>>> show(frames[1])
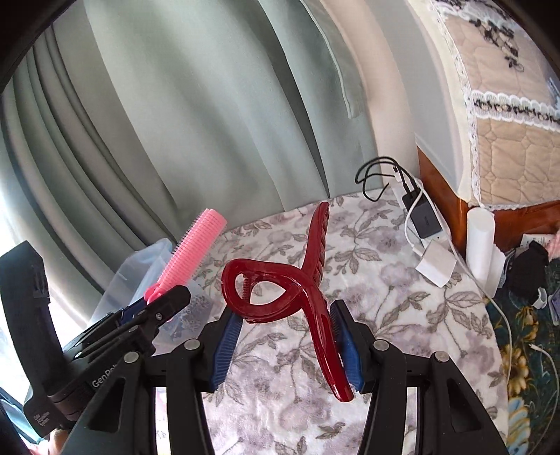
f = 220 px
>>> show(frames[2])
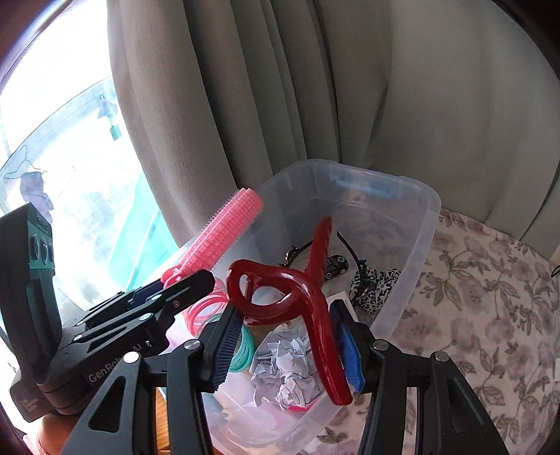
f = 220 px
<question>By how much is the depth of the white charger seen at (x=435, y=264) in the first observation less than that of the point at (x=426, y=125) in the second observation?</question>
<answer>4.2 cm</answer>
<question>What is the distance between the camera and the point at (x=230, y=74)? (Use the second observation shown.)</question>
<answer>17.5 cm</answer>
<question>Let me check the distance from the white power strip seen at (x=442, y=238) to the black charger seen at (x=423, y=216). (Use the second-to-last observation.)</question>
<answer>5.0 cm</answer>
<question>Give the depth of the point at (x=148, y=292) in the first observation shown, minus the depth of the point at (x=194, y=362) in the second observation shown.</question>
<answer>9.3 cm</answer>
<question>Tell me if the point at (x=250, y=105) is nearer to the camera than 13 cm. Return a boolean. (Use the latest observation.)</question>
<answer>False</answer>
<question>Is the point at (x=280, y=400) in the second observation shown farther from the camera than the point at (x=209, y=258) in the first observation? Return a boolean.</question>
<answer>False</answer>
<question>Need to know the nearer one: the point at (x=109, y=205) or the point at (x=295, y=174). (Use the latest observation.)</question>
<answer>The point at (x=295, y=174)</answer>
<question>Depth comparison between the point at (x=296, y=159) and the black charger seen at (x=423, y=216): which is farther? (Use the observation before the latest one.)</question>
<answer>The point at (x=296, y=159)</answer>
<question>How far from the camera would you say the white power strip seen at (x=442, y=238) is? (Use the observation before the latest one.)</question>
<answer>25.8 cm</answer>
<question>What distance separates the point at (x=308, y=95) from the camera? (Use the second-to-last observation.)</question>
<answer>29.7 cm</answer>
